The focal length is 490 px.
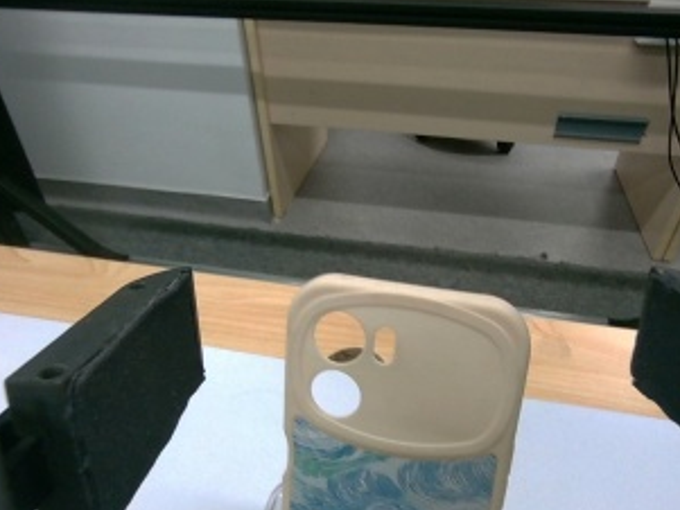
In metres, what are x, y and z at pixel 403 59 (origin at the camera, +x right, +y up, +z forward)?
(0.160, 0.488, 1.218)

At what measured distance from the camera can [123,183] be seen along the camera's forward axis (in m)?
1.687

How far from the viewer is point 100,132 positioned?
5.147 ft

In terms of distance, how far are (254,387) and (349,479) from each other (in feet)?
0.532

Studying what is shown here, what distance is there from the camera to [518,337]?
0.149 m

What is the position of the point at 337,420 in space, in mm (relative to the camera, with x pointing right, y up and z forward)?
(0, -59, 173)

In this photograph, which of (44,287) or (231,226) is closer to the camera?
(44,287)

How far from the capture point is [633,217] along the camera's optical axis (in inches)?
61.08

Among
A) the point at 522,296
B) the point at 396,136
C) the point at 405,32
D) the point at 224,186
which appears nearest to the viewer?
the point at 405,32

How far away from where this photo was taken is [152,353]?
75 mm

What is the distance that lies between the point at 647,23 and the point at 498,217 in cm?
87.8

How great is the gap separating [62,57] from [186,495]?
153.0 cm

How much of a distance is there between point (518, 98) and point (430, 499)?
1.208 metres

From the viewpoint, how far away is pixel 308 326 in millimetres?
168

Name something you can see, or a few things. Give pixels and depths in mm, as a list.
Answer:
- case (403, 416): 165 mm

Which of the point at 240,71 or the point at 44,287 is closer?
the point at 44,287

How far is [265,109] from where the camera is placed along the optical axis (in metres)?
1.400

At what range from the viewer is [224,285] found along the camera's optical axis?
44.3 cm
